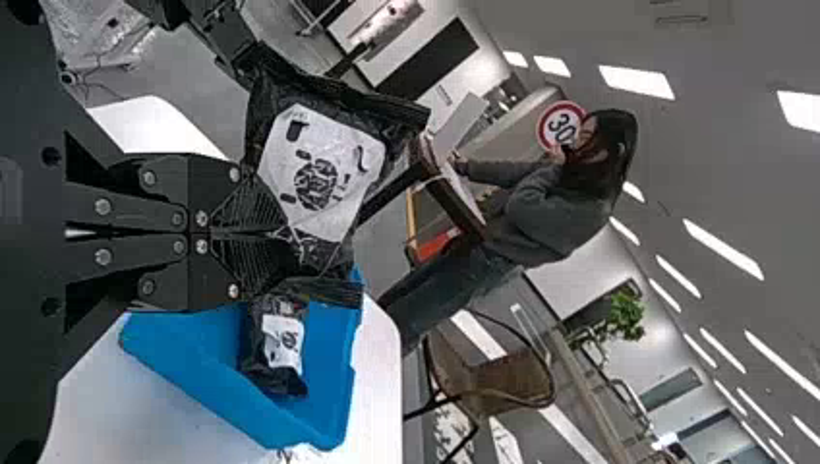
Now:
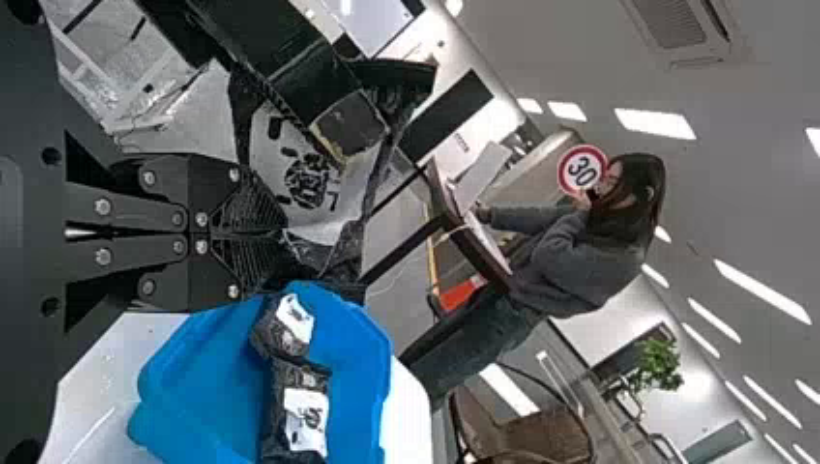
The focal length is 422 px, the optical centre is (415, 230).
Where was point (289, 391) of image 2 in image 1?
[266, 317]
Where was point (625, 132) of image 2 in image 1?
[608, 89]
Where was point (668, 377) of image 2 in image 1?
[631, 329]
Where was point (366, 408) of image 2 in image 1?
[339, 335]
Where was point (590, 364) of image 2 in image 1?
[561, 317]
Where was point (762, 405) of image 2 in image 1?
[714, 354]
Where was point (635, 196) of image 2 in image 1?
[607, 151]
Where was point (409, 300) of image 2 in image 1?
[385, 248]
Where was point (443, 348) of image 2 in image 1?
[418, 294]
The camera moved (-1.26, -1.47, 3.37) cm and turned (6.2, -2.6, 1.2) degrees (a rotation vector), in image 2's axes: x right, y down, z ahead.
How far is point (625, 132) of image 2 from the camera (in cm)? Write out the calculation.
In image 1: (608, 89)
Lens distortion: small
Without the rotation = (608, 89) rotated by (-6.2, 2.6, -1.2) degrees = (623, 132)
Shift in x = 623 − 625 = -2 px, too small to triangulate
Estimated depth ≈ 454.7 cm
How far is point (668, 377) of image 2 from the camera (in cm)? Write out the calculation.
In image 1: (631, 329)
Lens distortion: small
Without the rotation = (631, 329) rotated by (-6.2, 2.6, -1.2) degrees = (666, 377)
Shift in x = 666 − 668 = -2 px, too small to triangulate
Estimated depth ≈ 706.7 cm
